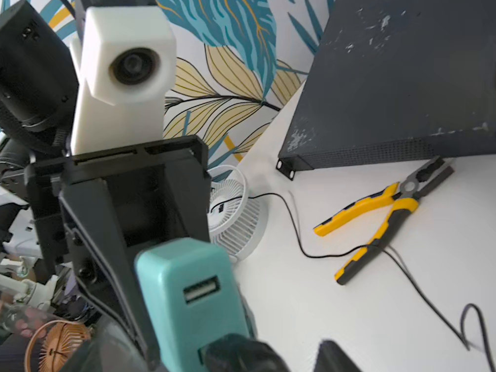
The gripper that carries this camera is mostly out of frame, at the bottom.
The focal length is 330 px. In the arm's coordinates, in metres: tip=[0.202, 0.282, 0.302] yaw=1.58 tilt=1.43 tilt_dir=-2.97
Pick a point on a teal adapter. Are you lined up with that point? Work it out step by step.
Teal adapter: at (185, 272)
Going straight down, the gripper lands at: (217, 361)
Gap right in the picture ≈ 0.002 m
Gap up in the picture ≈ 0.020 m
Picture right, in the arm's axes = (cos(yaw), sin(yaw)) = (cos(1.58), sin(1.58)) = (-0.009, 1.000)
Picture up, in the arm's axes = (-sin(yaw), cos(yaw)) = (-1.000, -0.009)
Move = gap right × picture right + gap up × picture up = 0.002 × (-0.009, 1.000) + 0.020 × (-1.000, -0.009) = (-0.020, 0.002) m
Target = tip + move = (0.202, 0.282) + (-0.020, 0.002) = (0.182, 0.284) m
Distance to move = √((-0.020)² + 0.002²) = 0.02010 m
Lined up (within 0.02 m)? 0.02010 ≥ 0.02, so no
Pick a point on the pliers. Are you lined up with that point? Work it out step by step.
Pliers: at (402, 194)
Going straight down, the gripper lands at: (217, 361)
Gap right in the picture ≈ 0.032 m
Gap up in the picture ≈ 0.240 m
Picture right, in the arm's axes = (cos(yaw), sin(yaw)) = (cos(1.58), sin(1.58)) = (-0.009, 1.000)
Picture up, in the arm's axes = (-sin(yaw), cos(yaw)) = (-1.000, -0.009)
Move = gap right × picture right + gap up × picture up = 0.032 × (-0.009, 1.000) + 0.240 × (-1.000, -0.009) = (-0.240, 0.030) m
Target = tip + move = (0.202, 0.282) + (-0.240, 0.030) = (-0.038, 0.312) m
Distance to move = √((-0.240)² + 0.030²) = 0.242 m
Lined up (within 0.02 m)? 0.242 ≥ 0.02, so no
